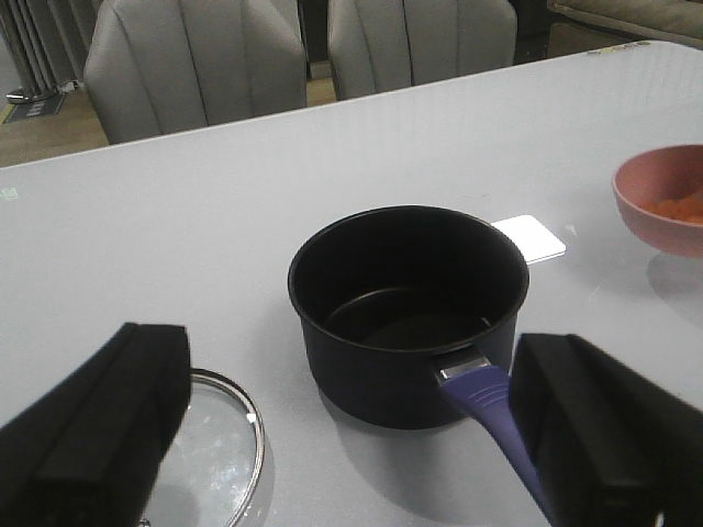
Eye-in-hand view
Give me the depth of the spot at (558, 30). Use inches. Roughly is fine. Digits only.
70
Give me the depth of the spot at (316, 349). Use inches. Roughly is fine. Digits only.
14
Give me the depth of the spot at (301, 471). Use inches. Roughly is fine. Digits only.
14
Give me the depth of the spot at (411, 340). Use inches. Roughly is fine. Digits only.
17
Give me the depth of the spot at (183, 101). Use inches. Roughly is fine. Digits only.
50
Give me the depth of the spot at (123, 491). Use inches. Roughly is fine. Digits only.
3
